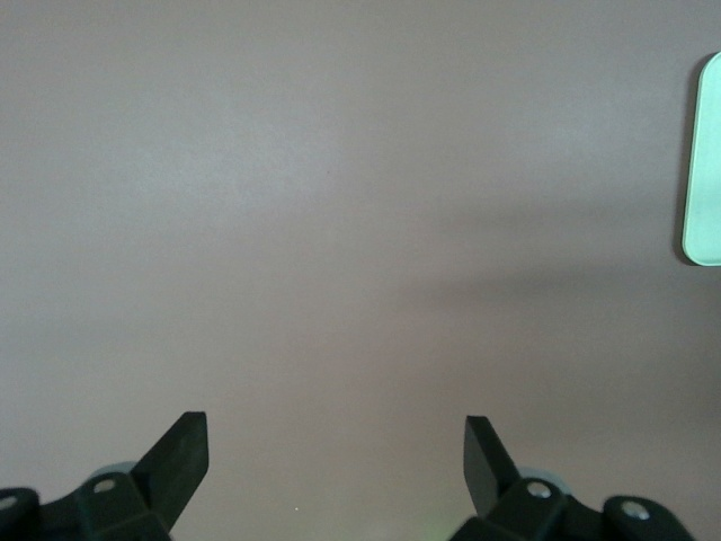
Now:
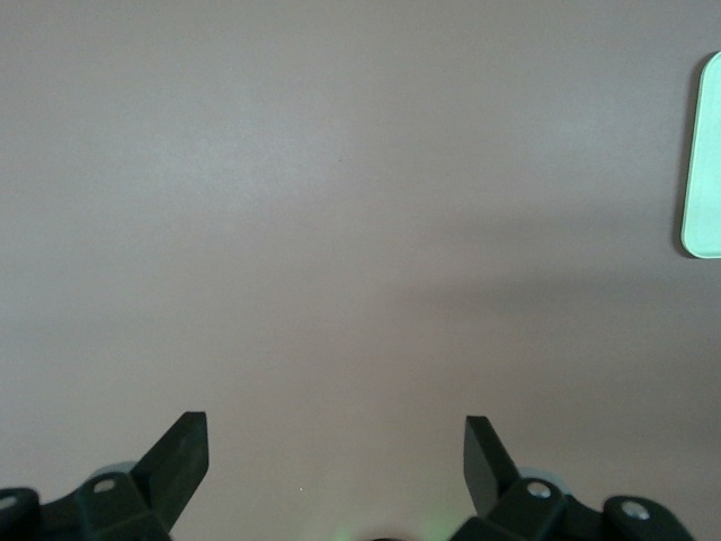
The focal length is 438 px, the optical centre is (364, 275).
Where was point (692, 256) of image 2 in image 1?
[693, 263]
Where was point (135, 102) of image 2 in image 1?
[116, 115]
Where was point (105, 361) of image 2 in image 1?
[92, 382]
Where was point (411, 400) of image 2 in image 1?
[408, 416]
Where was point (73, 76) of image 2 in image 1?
[51, 90]
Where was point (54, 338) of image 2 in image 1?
[39, 360]
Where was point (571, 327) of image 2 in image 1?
[571, 338]
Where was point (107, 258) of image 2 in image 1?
[91, 277]
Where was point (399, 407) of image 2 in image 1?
[395, 423]
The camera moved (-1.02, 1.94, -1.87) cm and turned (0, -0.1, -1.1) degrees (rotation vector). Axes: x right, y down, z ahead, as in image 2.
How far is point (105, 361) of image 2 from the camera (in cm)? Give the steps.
Same point in image 1: (92, 382)
Lens distortion: small
Without the rotation = (92, 382) rotated by (0, 0.1, 1.1) degrees = (91, 377)
Parallax in y = 377 − 361 = 16 px
Pixels from centre = 377 − 275 = 102 px
Depth = (focal length × move down − pixels from centre × move ahead) ÷ parallax = (438 × 1.94 − 102 × (-1.87)) ÷ 16 = (849.72 − (-190.74)) ÷ 16 = 1040.46 ÷ 16 = 65.0 cm
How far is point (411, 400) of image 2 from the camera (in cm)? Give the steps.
Same point in image 1: (408, 416)
Lens distortion: small
Without the rotation = (408, 416) rotated by (0, 0.1, 1.1) degrees = (406, 417)
Parallax in y = 417 − 400 = 17 px
Pixels from centre = 417 − 275 = 142 px
Depth = (focal length × move down − pixels from centre × move ahead) ÷ parallax = (438 × 1.94 − 142 × (-1.87)) ÷ 17 = (849.72 − (-265.54)) ÷ 17 = 1115.26 ÷ 17 = 65.6 cm
